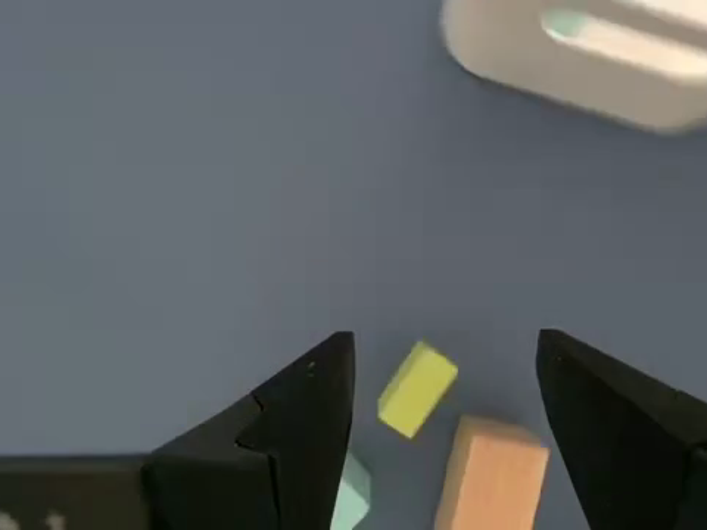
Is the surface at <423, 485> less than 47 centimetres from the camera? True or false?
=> True.
